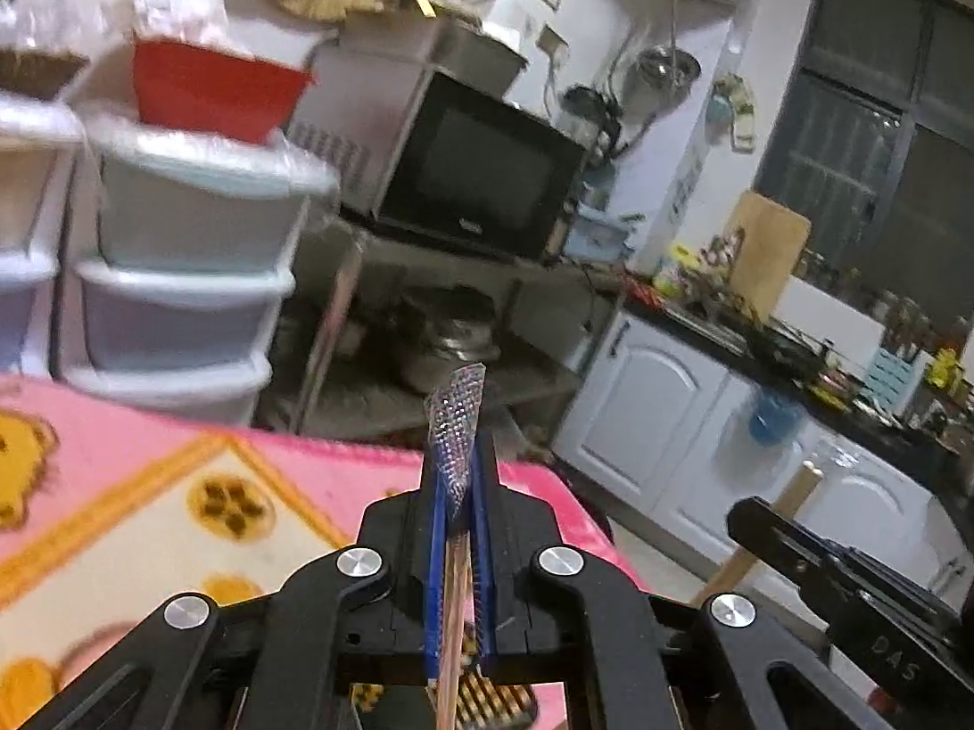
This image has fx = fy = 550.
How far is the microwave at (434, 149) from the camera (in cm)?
87.4
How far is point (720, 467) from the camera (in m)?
1.538
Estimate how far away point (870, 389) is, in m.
1.622
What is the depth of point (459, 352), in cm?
116.2
